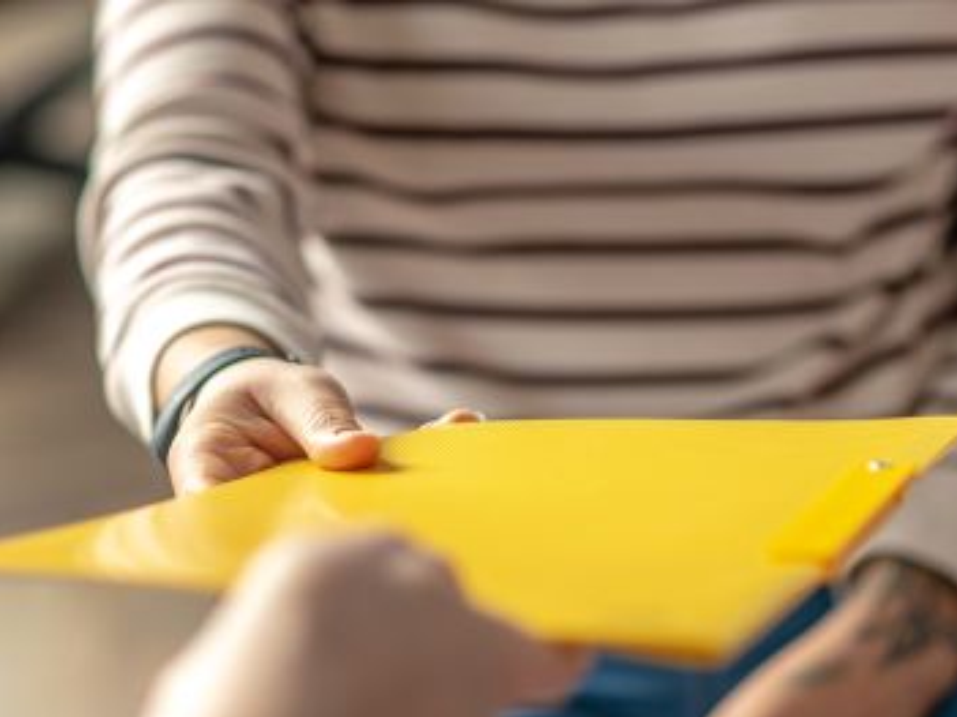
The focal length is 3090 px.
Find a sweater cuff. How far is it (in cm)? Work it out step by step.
Pixel: (178, 323)
Endpoints: (104, 377), (282, 303)
Size in the image = sqrt((282 - 104)^2 + (377 - 303)^2) = 193 px
Real size ≈ 7.3 cm
Depth = focal length * real size / size in the image = 3090 * 7.3 / 193 = 116.9 cm
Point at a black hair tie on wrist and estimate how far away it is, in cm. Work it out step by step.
Pixel: (192, 391)
Endpoints: (154, 437), (260, 347)
Size in the image = sqrt((260 - 154)^2 + (437 - 347)^2) = 139 px
Real size ≈ 5.1 cm
Depth = focal length * real size / size in the image = 3090 * 5.1 / 139 = 113.4 cm
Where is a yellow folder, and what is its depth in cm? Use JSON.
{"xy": [549, 524], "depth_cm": 95.2}
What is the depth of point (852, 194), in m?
1.322
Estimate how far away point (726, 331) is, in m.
1.319
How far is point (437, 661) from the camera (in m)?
0.898
